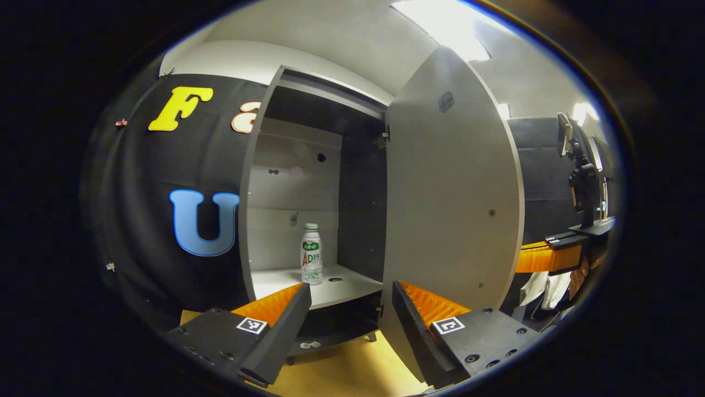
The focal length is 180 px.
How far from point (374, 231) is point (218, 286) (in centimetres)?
72.4

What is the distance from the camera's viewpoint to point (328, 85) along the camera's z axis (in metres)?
0.383

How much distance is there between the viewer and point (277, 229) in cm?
55.7

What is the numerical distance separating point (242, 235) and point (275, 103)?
426 mm

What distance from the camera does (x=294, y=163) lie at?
2.023 feet

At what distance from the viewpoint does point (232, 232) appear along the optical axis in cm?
60.4

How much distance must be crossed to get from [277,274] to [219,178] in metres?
0.503

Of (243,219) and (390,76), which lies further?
(390,76)

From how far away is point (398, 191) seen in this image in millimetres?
427

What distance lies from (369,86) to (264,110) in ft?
4.735

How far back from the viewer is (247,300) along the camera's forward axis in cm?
58.8

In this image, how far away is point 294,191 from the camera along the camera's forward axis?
0.612 metres

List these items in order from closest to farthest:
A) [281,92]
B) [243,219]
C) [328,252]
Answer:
[243,219], [281,92], [328,252]

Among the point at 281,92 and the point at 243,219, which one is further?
the point at 281,92

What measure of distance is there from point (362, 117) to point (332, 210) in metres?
0.410

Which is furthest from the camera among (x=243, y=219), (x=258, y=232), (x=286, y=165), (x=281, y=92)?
(x=286, y=165)

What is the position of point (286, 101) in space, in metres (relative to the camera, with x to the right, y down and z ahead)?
(-0.184, -0.320, 0.401)

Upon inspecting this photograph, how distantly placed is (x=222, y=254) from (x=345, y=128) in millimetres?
774

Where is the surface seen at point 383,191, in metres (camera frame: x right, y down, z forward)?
(0.093, -0.029, 0.498)

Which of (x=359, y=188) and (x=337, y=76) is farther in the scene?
(x=337, y=76)

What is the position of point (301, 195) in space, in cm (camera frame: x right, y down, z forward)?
(-18.1, -2.1, 62.5)

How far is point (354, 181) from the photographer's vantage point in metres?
0.625

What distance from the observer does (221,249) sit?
56.2 cm
